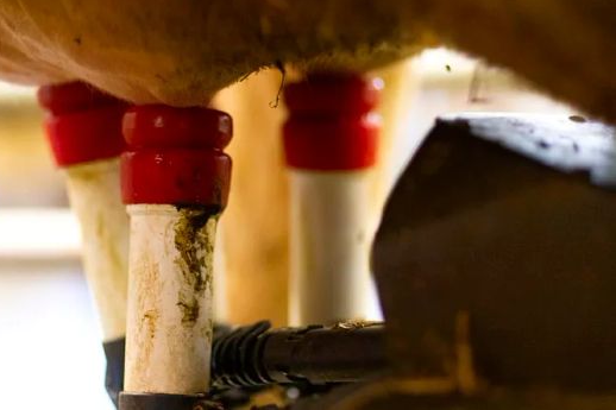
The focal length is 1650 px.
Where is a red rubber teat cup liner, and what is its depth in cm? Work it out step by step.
Pixel: (176, 156)
Edge pixels: (124, 152), (231, 162)
Size in the image = √((231 − 124)² + (162 − 152)²) = 107 px
Real size ≈ 5.8 cm
Distance = focal length × real size / size in the image = 1650 × 5.8 / 107 = 89.4 cm
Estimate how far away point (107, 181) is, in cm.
104.2
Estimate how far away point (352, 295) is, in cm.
113.8
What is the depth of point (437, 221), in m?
0.727
